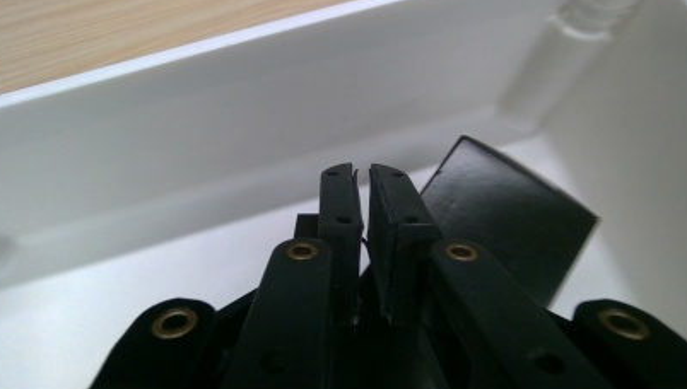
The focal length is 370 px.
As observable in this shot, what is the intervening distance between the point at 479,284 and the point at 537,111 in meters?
0.138

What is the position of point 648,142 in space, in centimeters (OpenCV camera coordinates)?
(10.7, -1.8, 13.1)

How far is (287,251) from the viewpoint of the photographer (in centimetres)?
7.5

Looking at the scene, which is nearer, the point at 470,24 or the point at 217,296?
the point at 470,24

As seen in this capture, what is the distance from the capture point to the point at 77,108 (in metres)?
0.117

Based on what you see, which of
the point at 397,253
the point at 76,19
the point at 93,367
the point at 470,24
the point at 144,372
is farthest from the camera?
the point at 76,19

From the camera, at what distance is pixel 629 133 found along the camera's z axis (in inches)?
5.37

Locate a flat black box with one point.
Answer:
(504,222)

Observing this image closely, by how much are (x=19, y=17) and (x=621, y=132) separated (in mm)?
322

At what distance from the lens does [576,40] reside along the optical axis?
137 millimetres

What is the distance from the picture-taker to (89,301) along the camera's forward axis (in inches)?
6.53

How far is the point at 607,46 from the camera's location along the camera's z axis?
13.4cm

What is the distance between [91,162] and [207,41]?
0.073 metres

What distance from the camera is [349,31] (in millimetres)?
119

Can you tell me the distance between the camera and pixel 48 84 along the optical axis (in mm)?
111

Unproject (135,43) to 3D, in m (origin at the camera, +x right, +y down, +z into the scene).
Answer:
(-0.121, -0.088, 0.212)

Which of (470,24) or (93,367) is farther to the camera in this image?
(93,367)

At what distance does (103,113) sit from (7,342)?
0.123m
